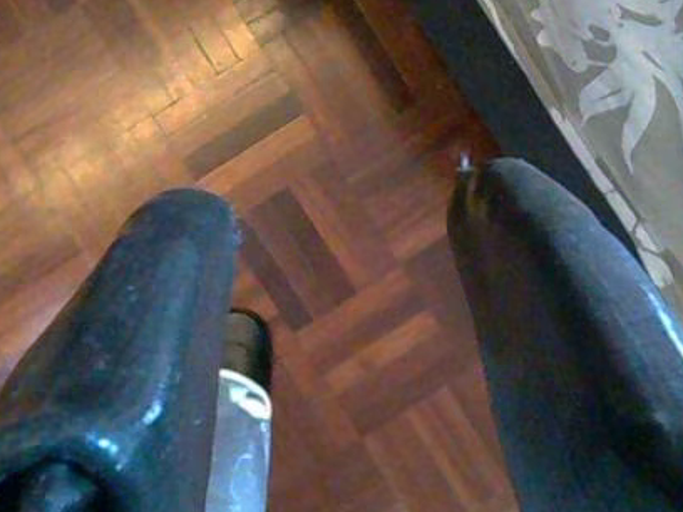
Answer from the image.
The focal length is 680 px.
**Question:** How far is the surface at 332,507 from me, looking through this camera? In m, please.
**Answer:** 0.699m.

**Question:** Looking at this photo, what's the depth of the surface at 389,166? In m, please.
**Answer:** 0.672m.

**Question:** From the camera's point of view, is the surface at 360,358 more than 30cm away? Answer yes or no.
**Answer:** Yes.

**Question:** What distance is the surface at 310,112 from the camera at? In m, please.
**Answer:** 0.667m.

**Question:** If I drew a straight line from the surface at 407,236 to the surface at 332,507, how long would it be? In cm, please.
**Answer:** 29.2cm.

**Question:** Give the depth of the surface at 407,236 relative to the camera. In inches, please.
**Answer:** 26.8in.

